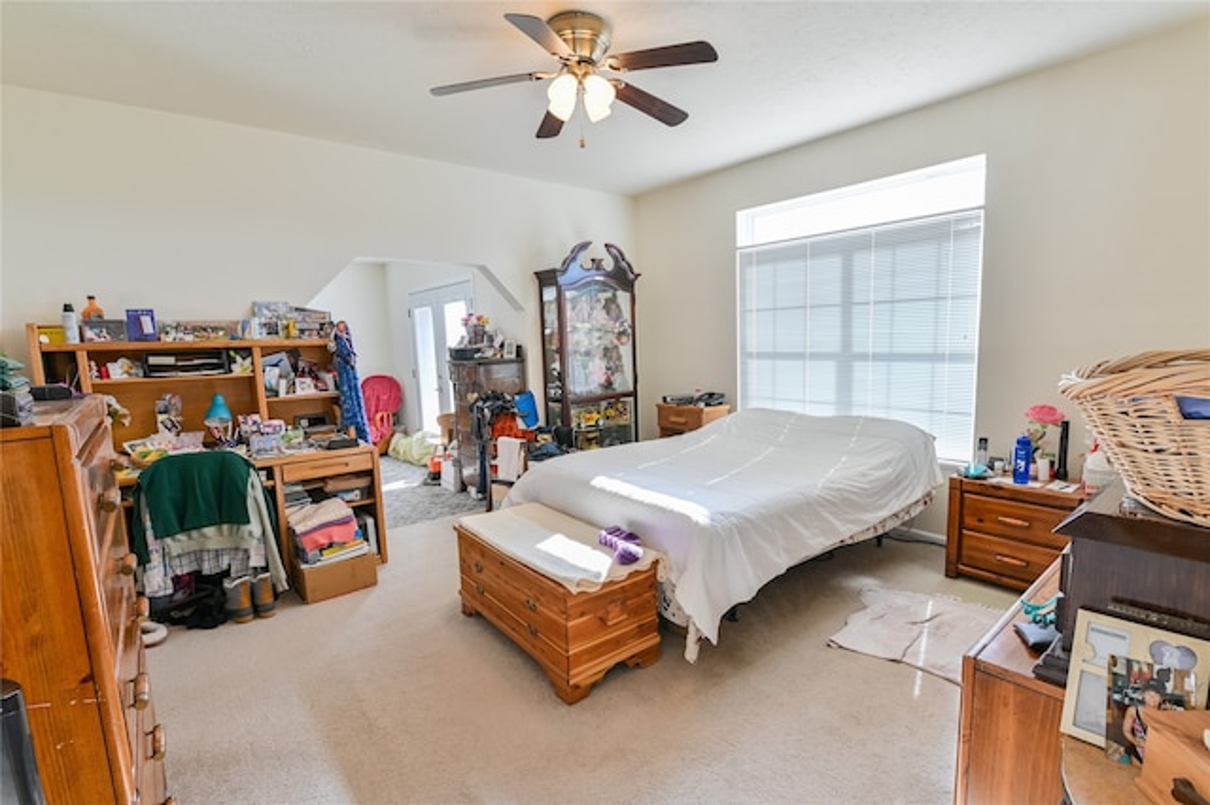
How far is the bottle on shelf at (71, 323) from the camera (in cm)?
273.4
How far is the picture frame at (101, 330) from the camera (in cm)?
284.6
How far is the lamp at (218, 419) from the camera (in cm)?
321.9
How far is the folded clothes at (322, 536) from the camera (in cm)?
306.9
